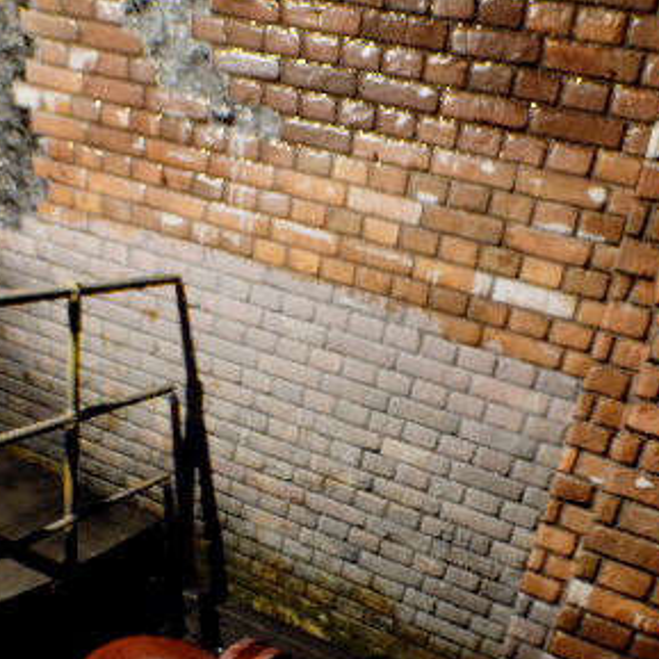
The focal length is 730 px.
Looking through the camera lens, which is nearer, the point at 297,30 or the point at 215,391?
the point at 297,30

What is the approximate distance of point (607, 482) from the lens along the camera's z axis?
190 centimetres

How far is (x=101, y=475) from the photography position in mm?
3797

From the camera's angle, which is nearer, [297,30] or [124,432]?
[297,30]

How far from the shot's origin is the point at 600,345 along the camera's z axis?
214 centimetres

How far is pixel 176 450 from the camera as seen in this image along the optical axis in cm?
353

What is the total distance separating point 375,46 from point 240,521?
2.07 m

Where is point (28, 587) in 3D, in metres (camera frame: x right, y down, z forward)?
(-1.23, 1.08, 2.98)

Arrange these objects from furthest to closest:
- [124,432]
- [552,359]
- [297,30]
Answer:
[124,432] > [297,30] > [552,359]

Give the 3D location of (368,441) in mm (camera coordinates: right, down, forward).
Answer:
(170, 485, 3024)

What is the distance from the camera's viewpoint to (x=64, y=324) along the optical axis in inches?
147

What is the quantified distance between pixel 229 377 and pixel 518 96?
1.65m

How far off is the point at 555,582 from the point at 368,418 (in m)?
1.04

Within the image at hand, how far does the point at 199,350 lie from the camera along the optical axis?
11.0 feet

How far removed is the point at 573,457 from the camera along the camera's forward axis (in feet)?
7.28

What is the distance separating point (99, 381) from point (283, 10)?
188cm

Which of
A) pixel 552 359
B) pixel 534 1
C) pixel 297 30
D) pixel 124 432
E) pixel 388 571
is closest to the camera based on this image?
pixel 534 1

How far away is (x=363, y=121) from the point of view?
2778mm

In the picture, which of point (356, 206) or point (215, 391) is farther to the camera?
point (215, 391)

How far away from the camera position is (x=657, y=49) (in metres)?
2.23

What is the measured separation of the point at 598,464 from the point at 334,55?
1668 millimetres

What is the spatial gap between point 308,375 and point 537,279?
1038mm

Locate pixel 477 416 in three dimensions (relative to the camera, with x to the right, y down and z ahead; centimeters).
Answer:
(58, 35, 277)
